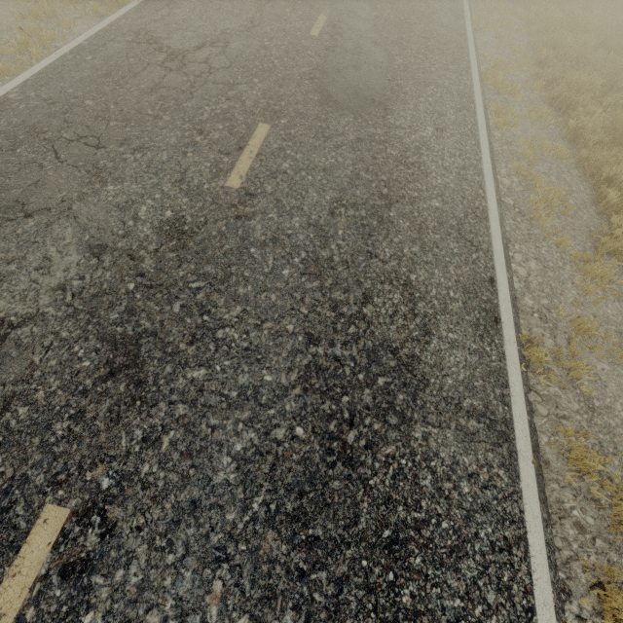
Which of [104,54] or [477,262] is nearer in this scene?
[477,262]

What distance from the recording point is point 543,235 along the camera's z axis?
4797 mm

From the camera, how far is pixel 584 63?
7688mm

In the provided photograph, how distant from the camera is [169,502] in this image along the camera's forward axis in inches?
88.6

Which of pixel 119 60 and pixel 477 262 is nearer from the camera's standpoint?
pixel 477 262

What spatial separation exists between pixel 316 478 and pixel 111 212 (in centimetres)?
347

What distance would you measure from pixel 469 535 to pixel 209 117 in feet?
19.0

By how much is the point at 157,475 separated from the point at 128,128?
14.4 feet

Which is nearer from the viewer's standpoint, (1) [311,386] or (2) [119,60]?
(1) [311,386]

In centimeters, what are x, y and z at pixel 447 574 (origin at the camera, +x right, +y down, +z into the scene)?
(102, 197, 233)

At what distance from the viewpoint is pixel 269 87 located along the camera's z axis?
5.21 meters

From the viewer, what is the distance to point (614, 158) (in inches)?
225

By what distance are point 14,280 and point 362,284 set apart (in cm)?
341

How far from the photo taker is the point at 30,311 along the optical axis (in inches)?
110

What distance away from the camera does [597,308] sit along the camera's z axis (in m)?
4.20

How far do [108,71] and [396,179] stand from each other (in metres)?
4.81

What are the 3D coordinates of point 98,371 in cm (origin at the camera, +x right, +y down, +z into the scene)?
(-179, 50, 262)

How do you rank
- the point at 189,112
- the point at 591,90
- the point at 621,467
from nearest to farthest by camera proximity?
the point at 621,467 < the point at 189,112 < the point at 591,90

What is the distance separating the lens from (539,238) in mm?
4738

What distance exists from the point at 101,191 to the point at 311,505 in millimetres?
3954

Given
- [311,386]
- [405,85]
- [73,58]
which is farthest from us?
[405,85]

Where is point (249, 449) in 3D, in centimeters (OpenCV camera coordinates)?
(-50, 111, 250)

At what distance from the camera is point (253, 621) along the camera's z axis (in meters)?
2.02
